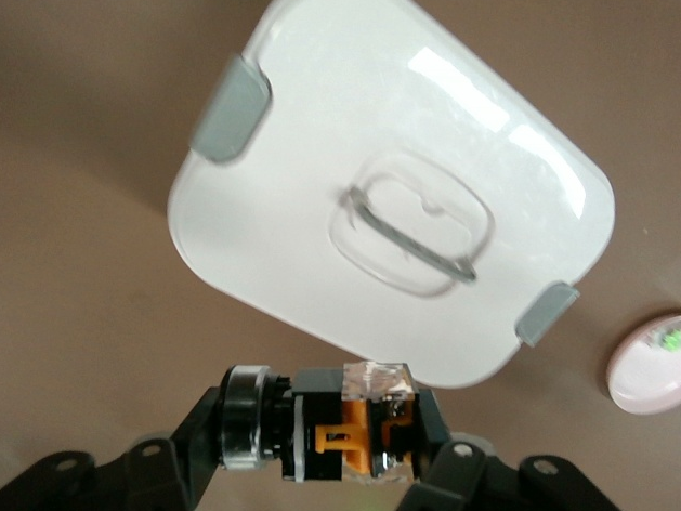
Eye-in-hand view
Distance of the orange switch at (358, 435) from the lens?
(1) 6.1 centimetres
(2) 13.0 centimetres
2
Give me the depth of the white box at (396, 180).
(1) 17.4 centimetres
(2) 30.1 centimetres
2
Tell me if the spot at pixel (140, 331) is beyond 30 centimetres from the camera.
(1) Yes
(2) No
1
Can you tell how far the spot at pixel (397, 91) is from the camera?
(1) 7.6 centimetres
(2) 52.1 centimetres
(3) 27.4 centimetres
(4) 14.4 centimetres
3
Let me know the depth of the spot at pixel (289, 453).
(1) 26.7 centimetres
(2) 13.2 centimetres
2
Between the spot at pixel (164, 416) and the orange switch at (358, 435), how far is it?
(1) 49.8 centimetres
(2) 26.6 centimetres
1
